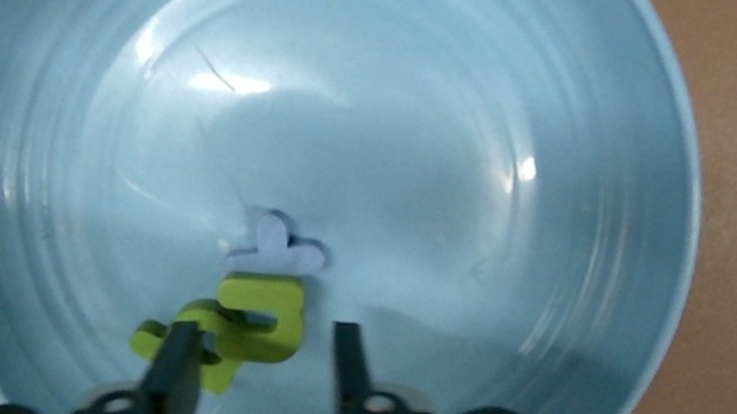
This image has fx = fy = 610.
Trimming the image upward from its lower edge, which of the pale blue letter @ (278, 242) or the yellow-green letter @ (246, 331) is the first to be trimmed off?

The yellow-green letter.

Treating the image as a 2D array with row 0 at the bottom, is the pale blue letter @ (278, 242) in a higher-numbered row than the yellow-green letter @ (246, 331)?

Yes.

